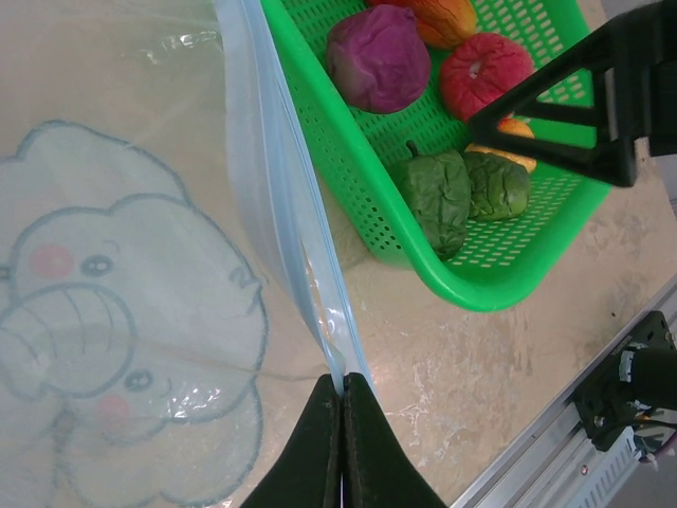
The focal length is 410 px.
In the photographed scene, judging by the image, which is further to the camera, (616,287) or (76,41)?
(616,287)

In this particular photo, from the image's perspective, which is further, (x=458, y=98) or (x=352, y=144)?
(x=458, y=98)

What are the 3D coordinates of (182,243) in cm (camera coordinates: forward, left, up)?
(25.8, 9.5, 0.5)

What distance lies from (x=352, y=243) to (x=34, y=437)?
0.733 feet

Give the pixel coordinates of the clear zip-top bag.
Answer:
(127, 265)

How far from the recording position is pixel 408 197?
282 millimetres

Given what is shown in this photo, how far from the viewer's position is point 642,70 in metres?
0.162

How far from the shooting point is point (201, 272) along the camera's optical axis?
262mm

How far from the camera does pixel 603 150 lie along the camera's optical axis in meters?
0.178

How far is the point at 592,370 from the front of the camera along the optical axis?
43.9 cm

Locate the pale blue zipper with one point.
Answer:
(286,201)

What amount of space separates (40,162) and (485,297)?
26.4cm

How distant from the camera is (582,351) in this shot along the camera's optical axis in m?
0.434

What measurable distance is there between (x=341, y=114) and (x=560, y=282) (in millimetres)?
338

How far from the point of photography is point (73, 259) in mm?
228

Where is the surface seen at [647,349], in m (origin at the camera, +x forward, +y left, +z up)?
(0.443, -0.341, -0.107)

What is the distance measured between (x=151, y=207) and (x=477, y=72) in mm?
268

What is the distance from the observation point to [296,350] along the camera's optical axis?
283 millimetres
